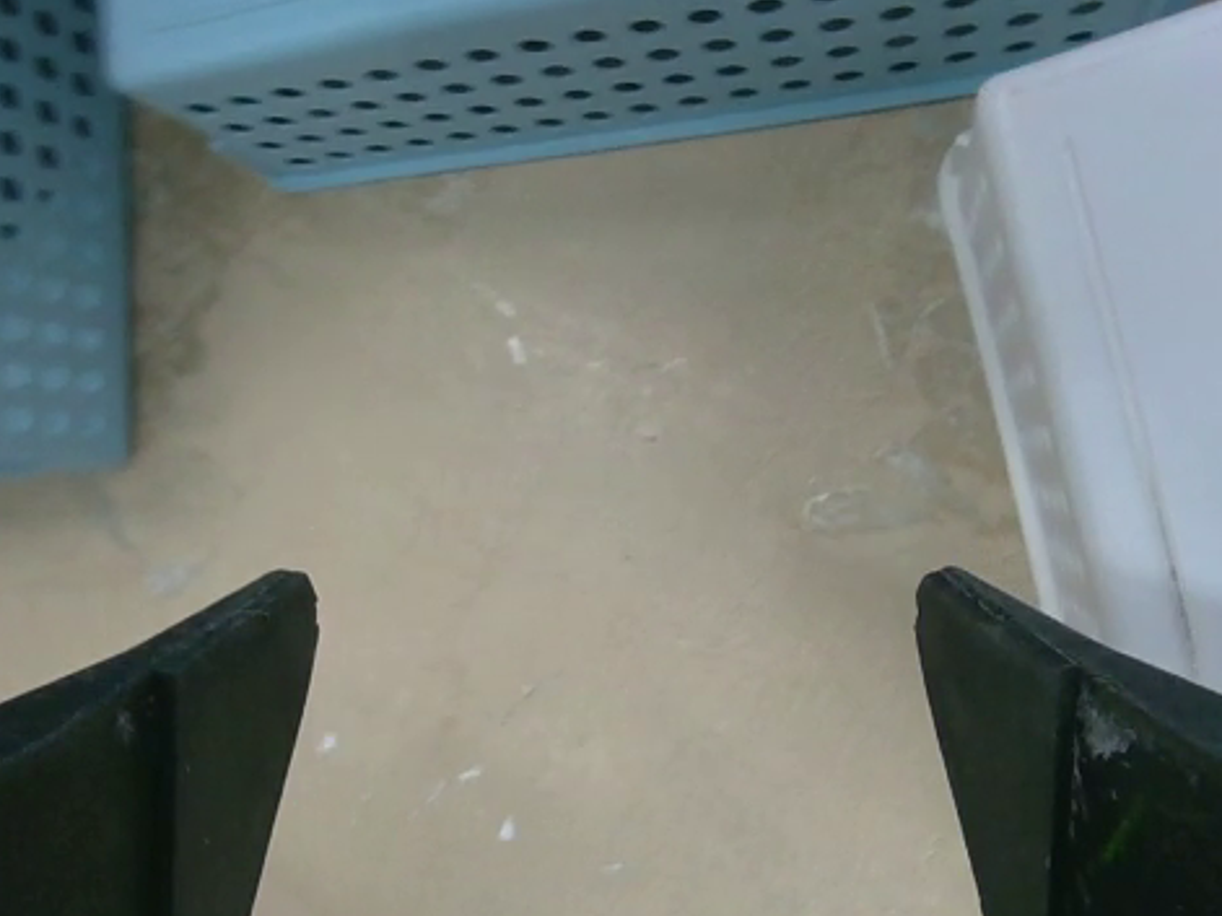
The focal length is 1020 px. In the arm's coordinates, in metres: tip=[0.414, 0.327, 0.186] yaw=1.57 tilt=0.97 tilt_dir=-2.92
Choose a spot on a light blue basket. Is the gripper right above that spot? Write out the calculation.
Light blue basket: at (359, 14)
Going straight down, the gripper lands at: (790, 556)
Gap right in the image ≈ -0.090 m
Gap up in the image ≈ 0.135 m
Image right, in the arm's axes = (cos(yaw), sin(yaw)) = (cos(1.57), sin(1.57)) = (0.001, 1.000)
Image up, in the arm's axes = (-sin(yaw), cos(yaw)) = (-1.000, 0.001)
Move = gap right × image right + gap up × image up = -0.090 × (0.001, 1.000) + 0.135 × (-1.000, 0.001) = (-0.135, -0.090) m
Target = tip + move = (0.414, 0.327) + (-0.135, -0.090) = (0.279, 0.237) m
Distance to move = √((-0.135)² + (-0.090)²) = 0.162 m
Lined up (within 0.02 m)? 0.162 ≥ 0.02, so no
